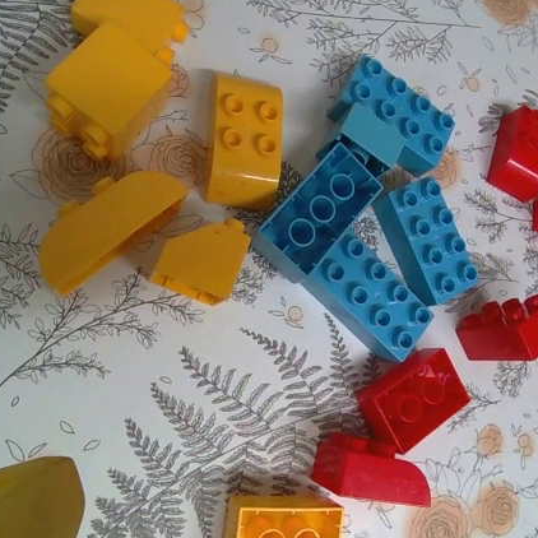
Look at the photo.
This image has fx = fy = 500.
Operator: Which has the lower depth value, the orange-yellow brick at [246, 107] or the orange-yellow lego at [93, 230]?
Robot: That's the orange-yellow lego.
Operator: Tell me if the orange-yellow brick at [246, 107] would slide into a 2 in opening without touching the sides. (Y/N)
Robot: Y.
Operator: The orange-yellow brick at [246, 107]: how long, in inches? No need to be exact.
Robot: I'd say 2 in.
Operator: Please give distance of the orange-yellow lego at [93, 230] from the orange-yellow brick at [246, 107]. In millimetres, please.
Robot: About 90 mm apart.
